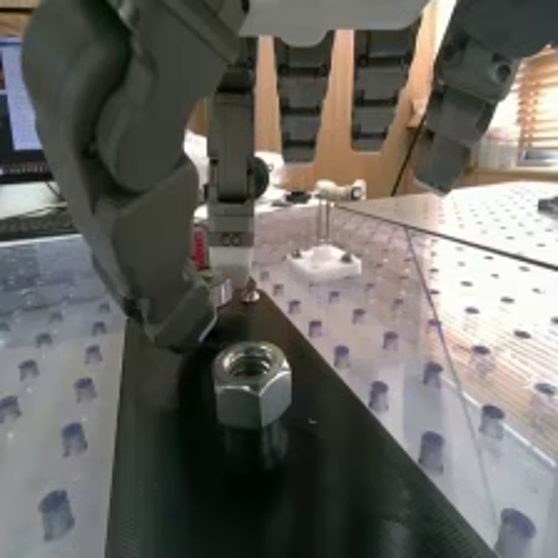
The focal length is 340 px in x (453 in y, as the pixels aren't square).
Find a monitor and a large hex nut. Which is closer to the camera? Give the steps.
Monitor: at (21, 158), depth: about 87.1 cm
Large hex nut: at (250, 379), depth: about 7.8 cm
Compare the depths: 7.8 < 87.1
Closer: large hex nut
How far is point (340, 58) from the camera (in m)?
2.726
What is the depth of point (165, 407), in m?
0.101
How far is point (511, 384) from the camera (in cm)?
11.7
